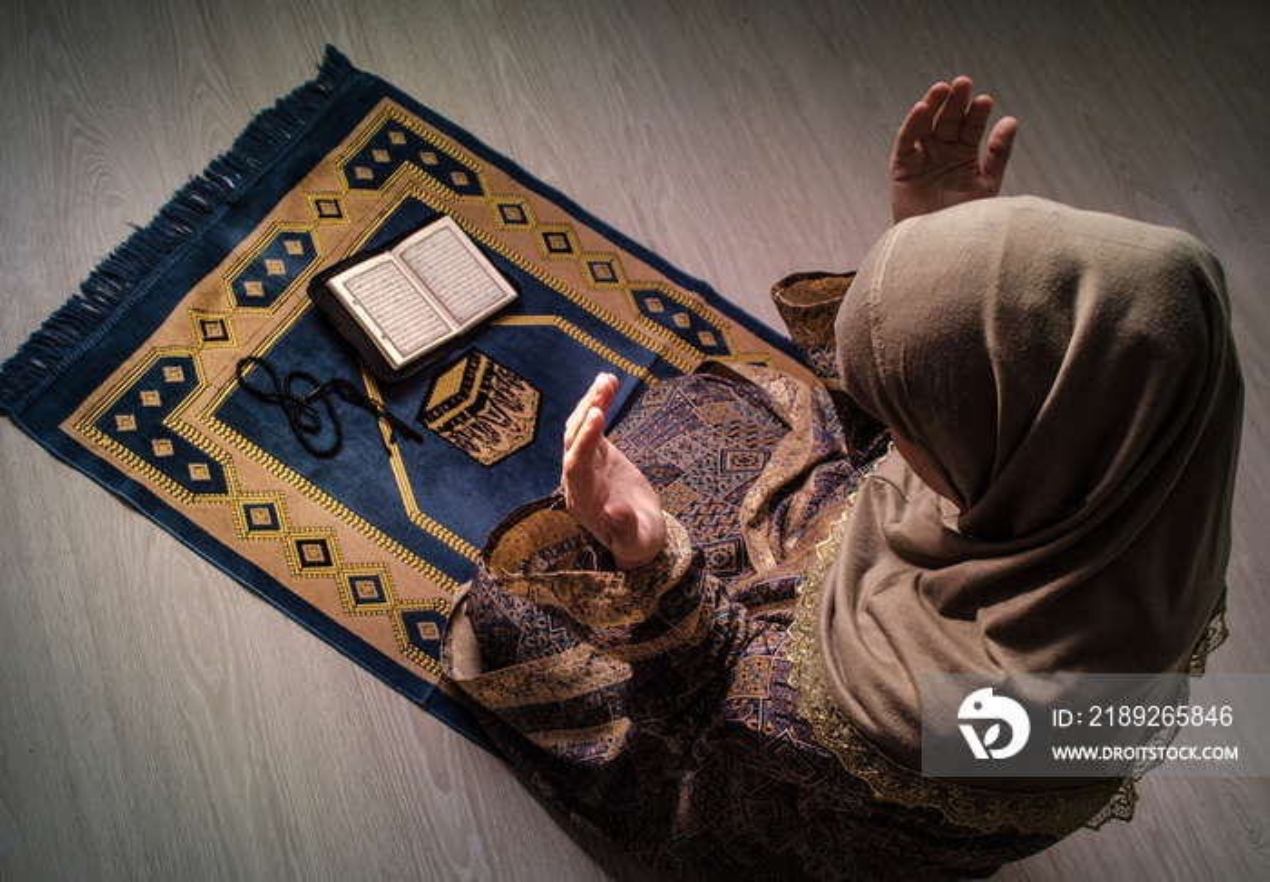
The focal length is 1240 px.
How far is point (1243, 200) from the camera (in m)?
1.673
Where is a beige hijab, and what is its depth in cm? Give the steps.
Location: (1031, 454)
Edges: (917, 764), (1102, 215)
Size in the image = sqrt((1102 - 917)^2 + (764 - 215)^2) = 579 px
Actual size: about 37.9 cm
Distance from the camera = focal length * actual size / size in the image = 1240 * 37.9 / 579 = 81.2 cm
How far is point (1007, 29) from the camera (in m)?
1.774
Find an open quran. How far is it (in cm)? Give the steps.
Location: (412, 296)
Edges: (332, 322), (498, 269)
Size in the image = sqrt((498 - 332)^2 + (322 - 269)^2) = 174 px
Actual size: about 19.8 cm
Distance from the camera = focal length * actual size / size in the image = 1240 * 19.8 / 174 = 141.1 cm
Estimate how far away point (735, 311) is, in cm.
155.4
